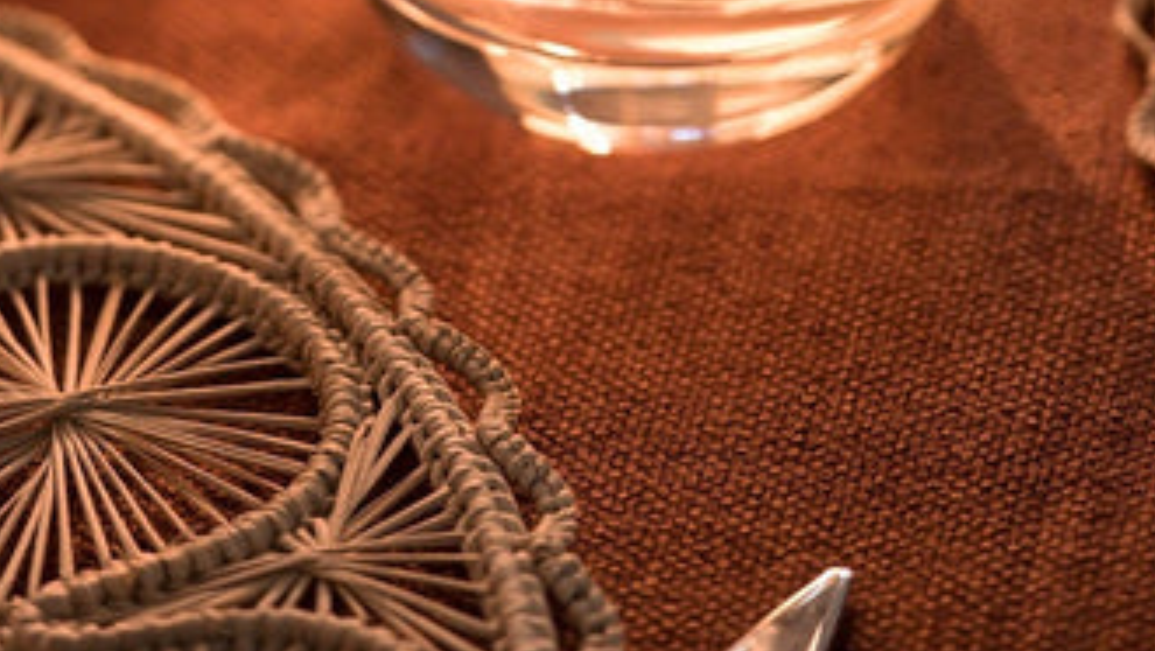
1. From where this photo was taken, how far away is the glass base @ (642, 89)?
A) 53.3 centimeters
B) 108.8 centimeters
A) 53.3 centimeters
